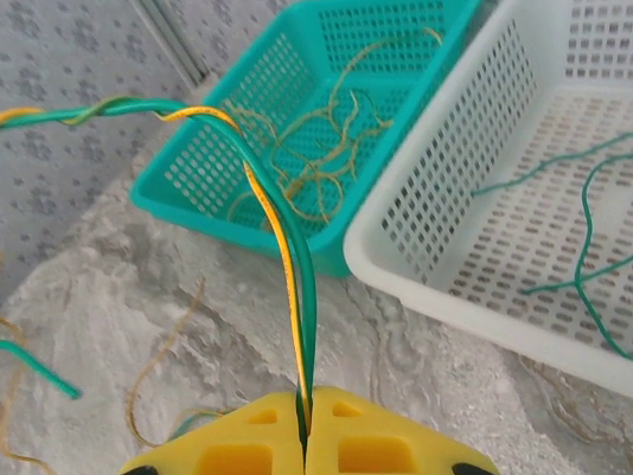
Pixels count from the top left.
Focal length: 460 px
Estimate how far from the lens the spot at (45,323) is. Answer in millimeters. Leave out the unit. 566
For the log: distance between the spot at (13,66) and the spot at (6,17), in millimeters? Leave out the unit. 64
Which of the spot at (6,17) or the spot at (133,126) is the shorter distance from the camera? spot at (6,17)
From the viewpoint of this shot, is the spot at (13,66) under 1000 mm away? yep
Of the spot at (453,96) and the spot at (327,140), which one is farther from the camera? spot at (327,140)
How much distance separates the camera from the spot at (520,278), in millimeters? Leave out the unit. 367
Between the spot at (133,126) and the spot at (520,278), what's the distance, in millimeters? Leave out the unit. 679
